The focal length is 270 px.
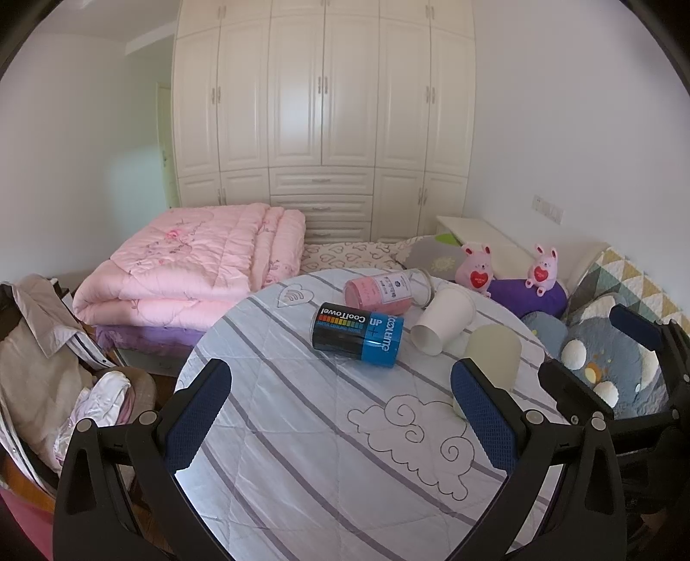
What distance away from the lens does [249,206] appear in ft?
4.721

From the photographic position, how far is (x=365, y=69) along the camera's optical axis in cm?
141.5

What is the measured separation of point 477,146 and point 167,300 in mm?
2138

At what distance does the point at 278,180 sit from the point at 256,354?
174.5cm

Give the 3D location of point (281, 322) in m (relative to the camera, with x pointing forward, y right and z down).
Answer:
(0.395, -0.087, 0.058)

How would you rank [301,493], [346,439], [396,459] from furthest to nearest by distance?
[346,439]
[396,459]
[301,493]

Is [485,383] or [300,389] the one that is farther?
[300,389]

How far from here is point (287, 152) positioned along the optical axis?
5.656 ft

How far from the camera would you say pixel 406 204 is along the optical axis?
77.08 inches

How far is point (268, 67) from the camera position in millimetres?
1364

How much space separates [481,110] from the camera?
1.456m

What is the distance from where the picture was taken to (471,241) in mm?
1341

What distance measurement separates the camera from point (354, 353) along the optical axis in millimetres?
314

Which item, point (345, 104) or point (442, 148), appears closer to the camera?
point (345, 104)

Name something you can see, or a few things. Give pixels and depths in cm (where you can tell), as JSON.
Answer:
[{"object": "pale green cup", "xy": [496, 354], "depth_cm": 25.5}, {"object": "striped cloth", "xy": [328, 453], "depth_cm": 22.5}, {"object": "white paper cup", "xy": [444, 319], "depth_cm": 33.2}, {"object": "pink-filled clear jar", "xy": [386, 289]}, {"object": "folded pink quilt", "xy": [190, 268], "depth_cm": 82.6}]

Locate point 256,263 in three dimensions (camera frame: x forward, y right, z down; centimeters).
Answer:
(98.4, -31.3, -7.9)

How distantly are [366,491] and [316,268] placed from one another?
125.9 centimetres

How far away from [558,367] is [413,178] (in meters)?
2.005
